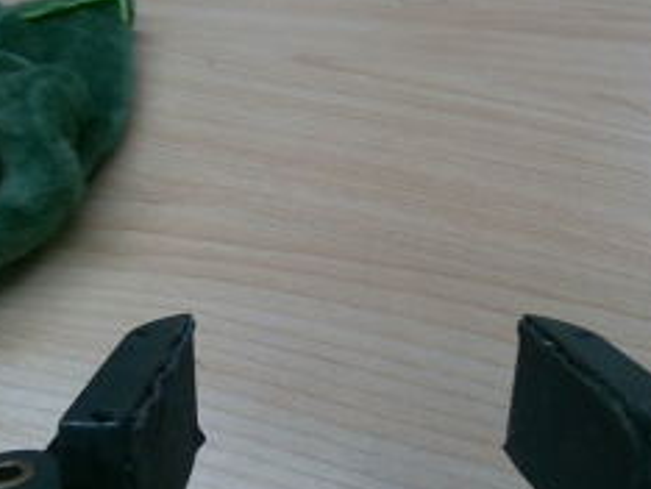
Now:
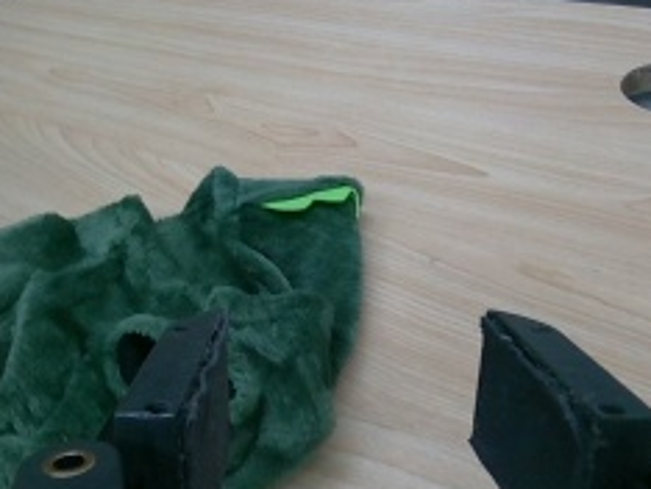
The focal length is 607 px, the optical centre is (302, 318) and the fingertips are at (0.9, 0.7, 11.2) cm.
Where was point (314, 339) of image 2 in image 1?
[58, 104]
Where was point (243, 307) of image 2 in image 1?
out of view
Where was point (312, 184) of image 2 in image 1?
out of view
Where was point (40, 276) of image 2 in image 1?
out of view
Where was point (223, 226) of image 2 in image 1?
out of view
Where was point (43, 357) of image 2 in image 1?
out of view
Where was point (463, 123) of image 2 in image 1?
out of view
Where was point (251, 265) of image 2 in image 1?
[3, 64]
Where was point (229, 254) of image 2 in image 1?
out of view
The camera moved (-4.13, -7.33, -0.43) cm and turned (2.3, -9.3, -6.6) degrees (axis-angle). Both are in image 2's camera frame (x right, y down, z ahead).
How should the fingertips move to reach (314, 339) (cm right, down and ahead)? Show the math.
In image 1: (58, 104)
Lens distortion: small
Without the rotation = (58, 104) rotated by (-2.3, 9.3, 6.6) degrees = (191, 121)
Parallax in y = 121 − 339 = -218 px
Pixels from centre = 121 − 318 = -197 px
Depth = (focal length × move down − pixels from centre × move ahead) ÷ parallax = (607 × (-7.33) − (-197) × (-0.43)) ÷ (-218) = (-4449.31 − 84.71) ÷ (-218) = -4534.02 ÷ (-218) = 20.8 cm
Right of the camera = (x − centre x) × depth ÷ focal length = (314 − 302) × 20.8 ÷ 607 = 0.4 cm
Down from the camera = (y − centre y) × depth ÷ focal length = (339 − 318) × 20.8 ÷ 607 = 0.7 cm
Offset = (right, down, depth) − fingertips = (0.4, 0.7, 20.8) − (0.9, 0.7, 11.2) = (-0.5, 0.0, 9.6) cm
Between the fingers? no
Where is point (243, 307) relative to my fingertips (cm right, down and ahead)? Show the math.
In image 1: out of view, so can't triangulate
Depth ≈ 21.7 cm
Right of the camera = (x − centre x) × depth ÷ focal length = (243 − 302) × 21.7 ÷ 607 = -2.1 cm
Down from the camera = (y − centre y) × depth ÷ focal length = (307 − 318) × 21.7 ÷ 607 = -0.4 cm
Offset = (right, down, depth) − fingertips = (-2.1, -0.4, 21.7) − (0.9, 0.7, 11.2) = (-3.0, -1.1, 10.5) cm
Between the fingers? no
